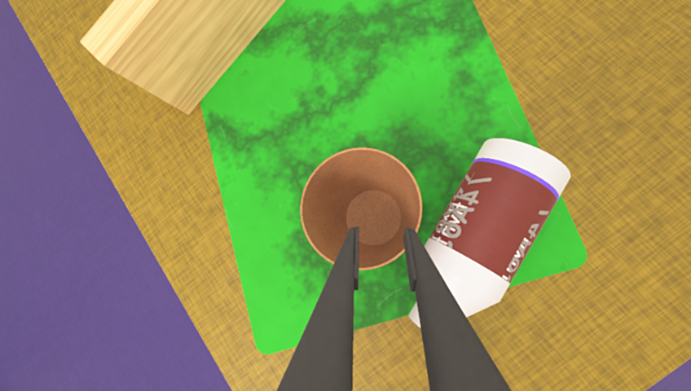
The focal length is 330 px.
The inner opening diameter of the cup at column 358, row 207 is 7.2cm.
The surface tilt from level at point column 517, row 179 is 4°.
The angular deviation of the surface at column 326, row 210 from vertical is 13°.
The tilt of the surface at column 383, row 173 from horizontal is 77°.
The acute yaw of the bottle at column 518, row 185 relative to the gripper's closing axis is 60°.
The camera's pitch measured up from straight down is 15°.
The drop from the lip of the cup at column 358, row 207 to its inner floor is 7.1cm.
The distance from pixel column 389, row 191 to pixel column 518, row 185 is 9.6cm.
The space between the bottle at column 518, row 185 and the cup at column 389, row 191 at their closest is 1.2cm.
